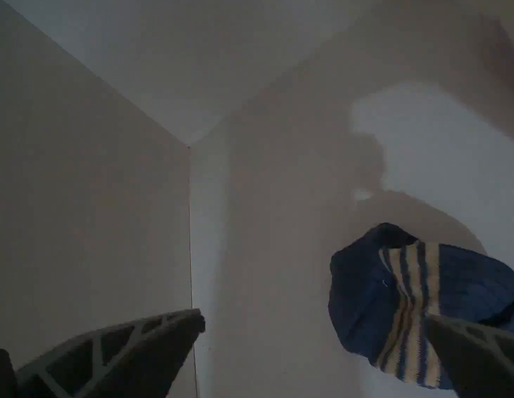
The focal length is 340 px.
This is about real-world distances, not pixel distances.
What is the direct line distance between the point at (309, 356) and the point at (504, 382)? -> ~222 mm.
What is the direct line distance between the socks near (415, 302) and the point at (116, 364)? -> ~160 mm.
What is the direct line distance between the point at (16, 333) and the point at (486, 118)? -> ~403 mm.
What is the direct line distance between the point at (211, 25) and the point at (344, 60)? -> ~176 mm.
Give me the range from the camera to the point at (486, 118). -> ~254 mm.
